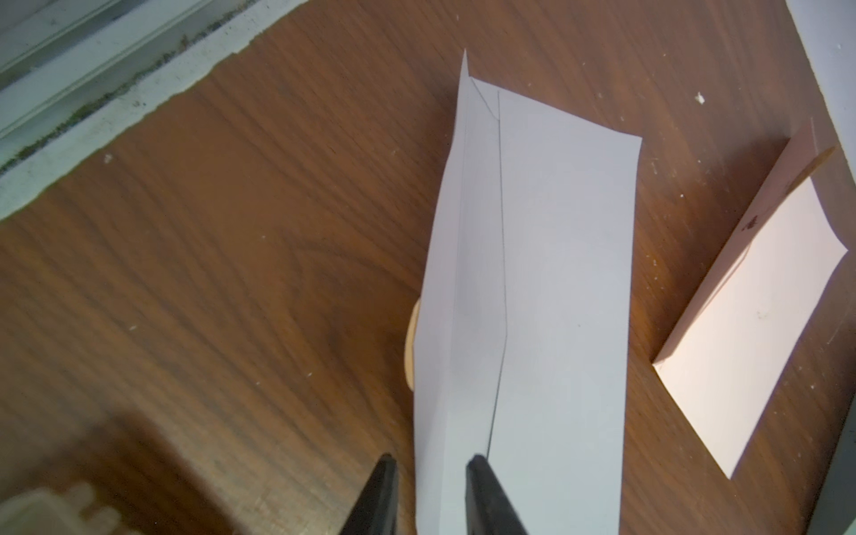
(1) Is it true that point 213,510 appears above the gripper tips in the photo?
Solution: No
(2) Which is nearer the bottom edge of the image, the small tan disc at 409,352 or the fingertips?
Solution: The fingertips
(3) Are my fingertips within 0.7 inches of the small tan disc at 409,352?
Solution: No
